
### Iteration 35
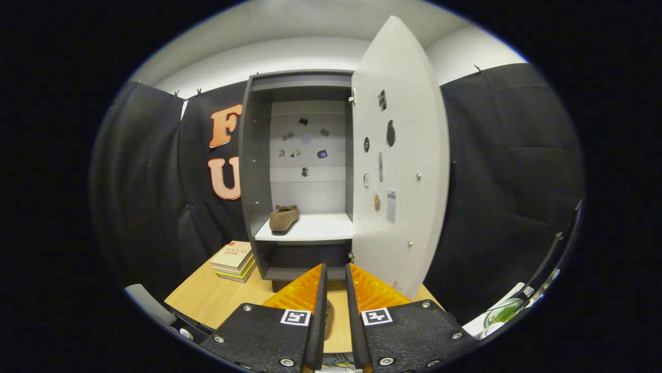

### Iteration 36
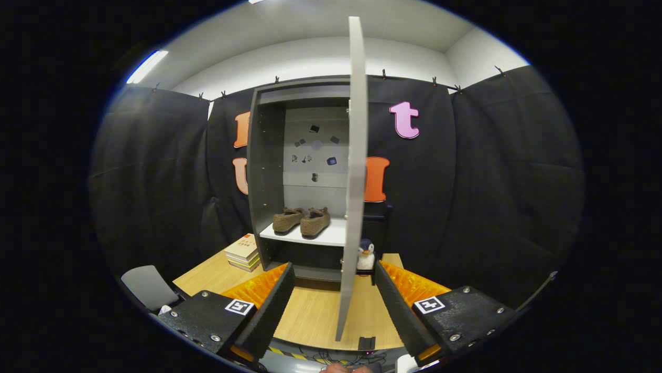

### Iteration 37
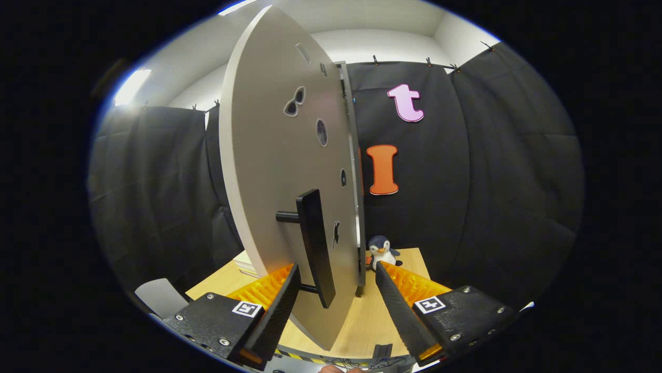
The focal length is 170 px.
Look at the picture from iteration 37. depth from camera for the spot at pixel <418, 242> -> 0.842 m.
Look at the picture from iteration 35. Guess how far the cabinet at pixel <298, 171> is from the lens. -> 0.763 m.
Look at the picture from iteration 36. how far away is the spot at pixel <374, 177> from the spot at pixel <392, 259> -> 0.550 m.
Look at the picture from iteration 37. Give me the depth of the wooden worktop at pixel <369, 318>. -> 0.400 m.
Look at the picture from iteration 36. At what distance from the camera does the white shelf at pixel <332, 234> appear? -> 0.608 m.
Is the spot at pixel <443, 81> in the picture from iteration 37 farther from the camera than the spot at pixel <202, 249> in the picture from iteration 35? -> No.
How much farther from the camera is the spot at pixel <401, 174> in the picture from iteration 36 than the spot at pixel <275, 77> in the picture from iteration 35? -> 0.438 m.
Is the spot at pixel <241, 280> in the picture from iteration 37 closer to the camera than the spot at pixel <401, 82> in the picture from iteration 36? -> Yes.
